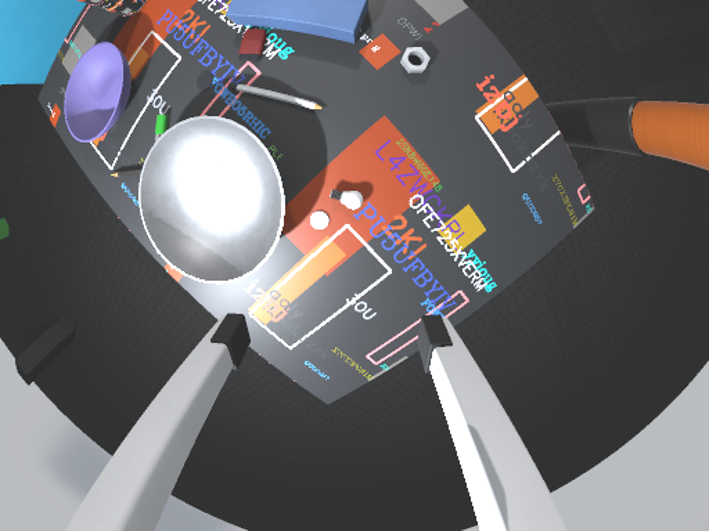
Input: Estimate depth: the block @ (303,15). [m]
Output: Close to 0.200 m.
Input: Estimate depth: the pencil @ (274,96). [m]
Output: Close to 0.257 m.
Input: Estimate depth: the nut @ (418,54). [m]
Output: Close to 0.236 m.
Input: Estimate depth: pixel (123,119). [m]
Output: Close to 0.262 m.
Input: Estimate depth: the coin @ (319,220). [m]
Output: Close to 0.317 m.
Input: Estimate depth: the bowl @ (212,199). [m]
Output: Close to 0.306 m.
